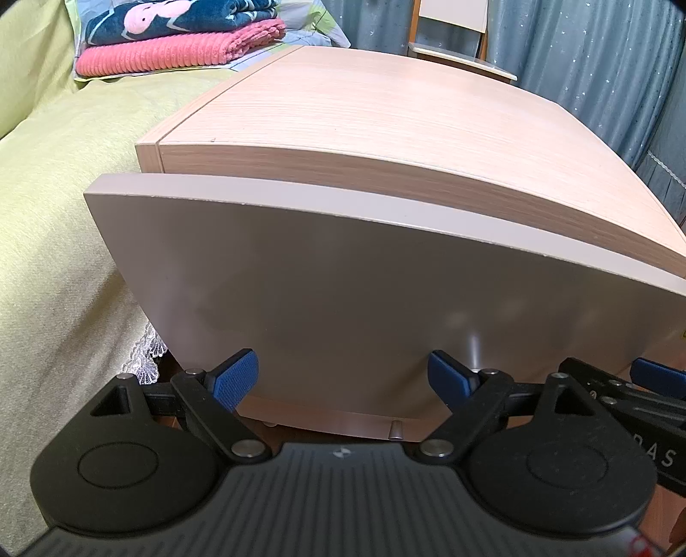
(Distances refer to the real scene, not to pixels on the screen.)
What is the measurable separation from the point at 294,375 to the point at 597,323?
16.1cm

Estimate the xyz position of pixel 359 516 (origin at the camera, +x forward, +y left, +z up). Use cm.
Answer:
(4.3, -0.2, -3.9)

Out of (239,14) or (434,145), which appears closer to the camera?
(434,145)

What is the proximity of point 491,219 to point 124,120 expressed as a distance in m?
0.458

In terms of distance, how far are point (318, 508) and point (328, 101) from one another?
7.62 inches

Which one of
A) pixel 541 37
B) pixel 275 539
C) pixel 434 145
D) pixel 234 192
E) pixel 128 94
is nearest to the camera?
pixel 275 539

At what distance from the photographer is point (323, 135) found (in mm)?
136

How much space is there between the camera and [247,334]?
15.0cm

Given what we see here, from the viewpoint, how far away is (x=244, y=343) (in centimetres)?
15.8

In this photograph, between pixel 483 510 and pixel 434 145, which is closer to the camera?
pixel 483 510

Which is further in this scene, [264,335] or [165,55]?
[165,55]

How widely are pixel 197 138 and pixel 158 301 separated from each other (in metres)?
0.083

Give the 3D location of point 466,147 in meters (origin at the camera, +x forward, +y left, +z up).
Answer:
(0.148, -0.061, 0.068)

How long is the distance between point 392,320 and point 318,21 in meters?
1.426

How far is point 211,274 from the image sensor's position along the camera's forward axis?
0.121 m

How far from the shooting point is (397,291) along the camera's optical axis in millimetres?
115

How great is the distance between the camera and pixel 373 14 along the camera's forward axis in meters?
1.086

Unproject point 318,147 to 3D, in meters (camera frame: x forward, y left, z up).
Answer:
(0.128, 0.012, 0.056)

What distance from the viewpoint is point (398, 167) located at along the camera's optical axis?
129mm

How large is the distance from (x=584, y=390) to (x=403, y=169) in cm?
10.9

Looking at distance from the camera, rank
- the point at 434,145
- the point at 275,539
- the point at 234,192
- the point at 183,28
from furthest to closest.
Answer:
1. the point at 183,28
2. the point at 434,145
3. the point at 234,192
4. the point at 275,539

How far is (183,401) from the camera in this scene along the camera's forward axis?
77mm

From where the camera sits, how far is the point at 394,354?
5.74 inches
